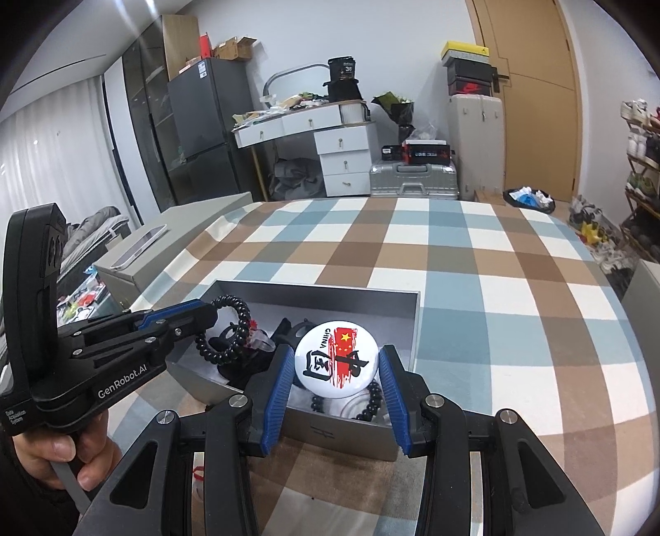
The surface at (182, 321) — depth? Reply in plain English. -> The distance between the lens and the surface at (182, 321) is 14.6 centimetres.
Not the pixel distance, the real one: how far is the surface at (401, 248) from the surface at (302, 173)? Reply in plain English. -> The segment joining the surface at (401, 248) and the surface at (302, 173) has a length of 172.9 centimetres.
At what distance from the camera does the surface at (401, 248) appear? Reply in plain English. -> Looking through the camera, the surface at (401, 248) is about 33.9 centimetres away.
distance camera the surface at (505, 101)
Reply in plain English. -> From the lens, the surface at (505, 101) is about 117.8 centimetres away.
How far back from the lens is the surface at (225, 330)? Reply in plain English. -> The camera sees the surface at (225, 330) at a depth of 20.0 centimetres.
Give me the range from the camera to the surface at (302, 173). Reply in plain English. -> Relative to the camera, the surface at (302, 173) sits at a depth of 181.7 centimetres.
